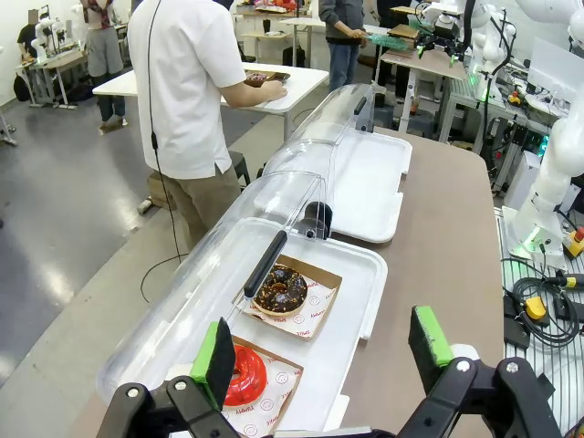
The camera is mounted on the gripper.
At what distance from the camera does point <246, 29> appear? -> 3.48 meters
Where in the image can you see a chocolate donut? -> <282, 287>
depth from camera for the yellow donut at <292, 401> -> not in the image
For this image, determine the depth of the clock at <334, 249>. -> clock not visible
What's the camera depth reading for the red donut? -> 0.41 meters
